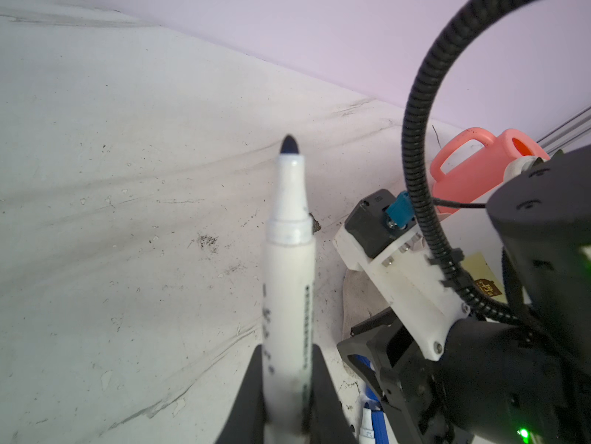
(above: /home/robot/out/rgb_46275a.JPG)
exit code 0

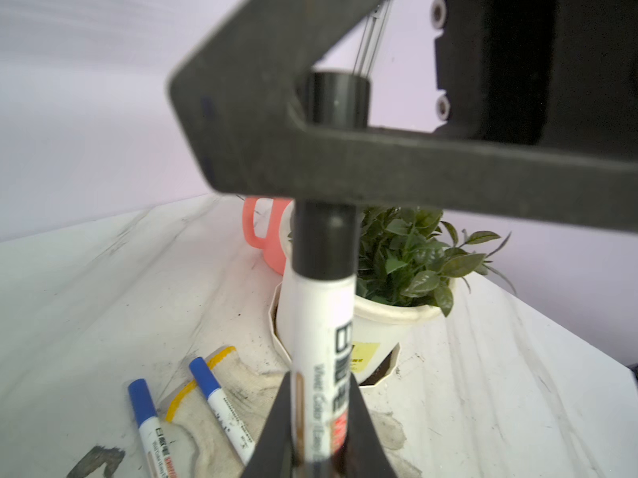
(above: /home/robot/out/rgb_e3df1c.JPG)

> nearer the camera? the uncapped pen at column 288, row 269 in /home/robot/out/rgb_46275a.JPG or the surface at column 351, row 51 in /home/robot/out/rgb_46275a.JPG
Pretty sure it's the uncapped pen at column 288, row 269 in /home/robot/out/rgb_46275a.JPG.
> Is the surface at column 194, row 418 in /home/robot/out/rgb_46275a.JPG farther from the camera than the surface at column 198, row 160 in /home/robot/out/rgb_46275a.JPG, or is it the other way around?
Looks like the surface at column 198, row 160 in /home/robot/out/rgb_46275a.JPG.
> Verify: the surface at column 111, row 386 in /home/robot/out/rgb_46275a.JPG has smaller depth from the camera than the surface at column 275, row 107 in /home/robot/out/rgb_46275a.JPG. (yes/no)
yes
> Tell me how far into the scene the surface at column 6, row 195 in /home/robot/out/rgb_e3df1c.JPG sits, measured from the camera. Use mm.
That's 291 mm.
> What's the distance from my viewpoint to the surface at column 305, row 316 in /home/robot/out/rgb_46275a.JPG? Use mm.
Roughly 61 mm from the viewpoint.
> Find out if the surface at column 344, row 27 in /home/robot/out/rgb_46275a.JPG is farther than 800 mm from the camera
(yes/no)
no
